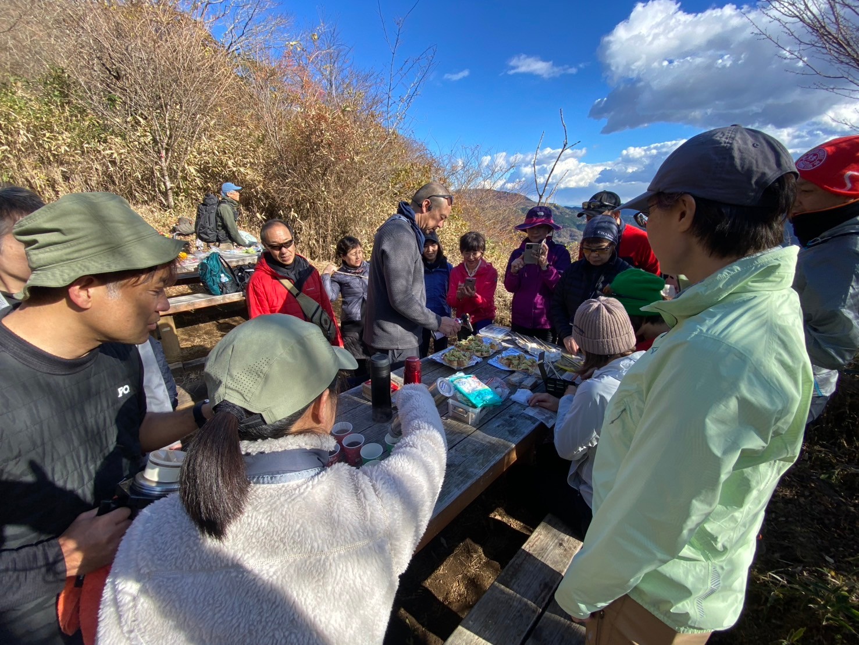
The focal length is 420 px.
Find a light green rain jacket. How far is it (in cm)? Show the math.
Pixel: (697, 450)
Edges: (640, 603), (772, 250)
Apparent size = sqrt((772 - 640)**2 + (603 - 250)**2) = 377 px
Real size ~ 61.0 cm
Depth = focal length * real size / apparent size = 420 * 61.0 / 377 = 68.0 cm
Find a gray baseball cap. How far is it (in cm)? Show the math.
Pixel: (722, 167)
Edges: (620, 206), (788, 153)
Apparent size = sqrt((788 - 620)**2 + (206 - 153)**2) = 176 px
Real size ~ 28.9 cm
Depth = focal length * real size / apparent size = 420 * 28.9 / 176 = 69.0 cm
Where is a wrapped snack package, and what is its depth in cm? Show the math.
Pixel: (474, 390)
Edges: (449, 376), (499, 403)
Apparent size = sqrt((499 - 449)**2 + (403 - 376)**2) = 57 px
Real size ~ 19.6 cm
Depth = focal length * real size / apparent size = 420 * 19.6 / 57 = 144.4 cm
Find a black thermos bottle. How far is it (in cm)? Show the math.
Pixel: (381, 388)
Edges: (379, 353), (382, 422)
Apparent size = sqrt((382 - 379)**2 + (422 - 353)**2) = 69 px
Real size ~ 22.0 cm
Depth = focal length * real size / apparent size = 420 * 22.0 / 69 = 133.9 cm
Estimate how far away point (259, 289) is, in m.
2.029
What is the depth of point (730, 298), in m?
0.676
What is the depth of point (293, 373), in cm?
72.1
